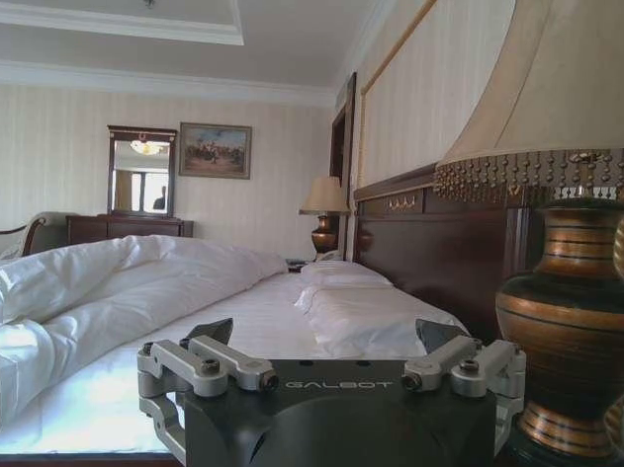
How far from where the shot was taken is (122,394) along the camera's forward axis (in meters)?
0.865

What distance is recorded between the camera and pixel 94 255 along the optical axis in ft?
3.682

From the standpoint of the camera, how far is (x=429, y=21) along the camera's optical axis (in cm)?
175.6

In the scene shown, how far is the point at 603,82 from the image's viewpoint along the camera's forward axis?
1.391 ft

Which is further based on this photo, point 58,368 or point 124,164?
point 124,164

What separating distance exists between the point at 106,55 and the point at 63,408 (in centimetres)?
386.9

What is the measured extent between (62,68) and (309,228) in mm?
3140

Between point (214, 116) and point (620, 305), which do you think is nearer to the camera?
point (620, 305)

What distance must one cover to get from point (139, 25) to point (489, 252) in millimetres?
3446

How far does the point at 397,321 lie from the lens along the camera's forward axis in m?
1.064

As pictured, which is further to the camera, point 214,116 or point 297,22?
point 214,116

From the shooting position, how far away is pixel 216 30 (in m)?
3.350

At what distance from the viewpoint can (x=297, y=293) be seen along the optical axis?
1.904 metres

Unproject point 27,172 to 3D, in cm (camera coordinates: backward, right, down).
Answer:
(-410.8, -307.8, -66.4)

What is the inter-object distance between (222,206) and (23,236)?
6.198ft

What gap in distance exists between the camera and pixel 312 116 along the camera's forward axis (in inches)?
174.94

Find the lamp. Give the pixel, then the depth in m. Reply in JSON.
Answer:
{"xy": [573, 245], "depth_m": 0.531}

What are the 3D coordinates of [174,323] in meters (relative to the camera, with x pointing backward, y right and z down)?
(-1.265, -0.454, 0.297)
